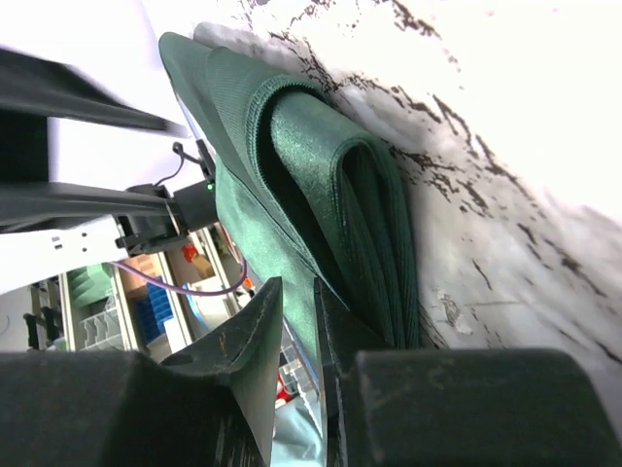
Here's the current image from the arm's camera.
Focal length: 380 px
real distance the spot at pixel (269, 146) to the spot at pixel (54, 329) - 2.84 meters
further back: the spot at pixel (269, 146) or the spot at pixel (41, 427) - The spot at pixel (269, 146)
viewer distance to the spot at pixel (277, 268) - 0.18 meters
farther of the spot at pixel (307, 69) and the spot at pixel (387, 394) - The spot at pixel (307, 69)
